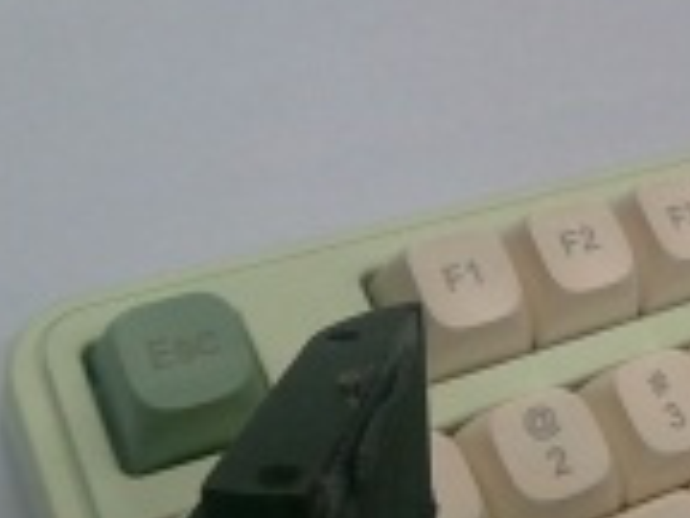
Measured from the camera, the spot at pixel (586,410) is five inches away.
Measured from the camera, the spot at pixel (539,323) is six inches away.
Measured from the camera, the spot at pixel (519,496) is five inches away.
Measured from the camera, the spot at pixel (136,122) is eight inches away.
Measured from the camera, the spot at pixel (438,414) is five inches away.
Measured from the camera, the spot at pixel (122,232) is eight inches away.
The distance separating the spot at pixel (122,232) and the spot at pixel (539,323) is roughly three inches.
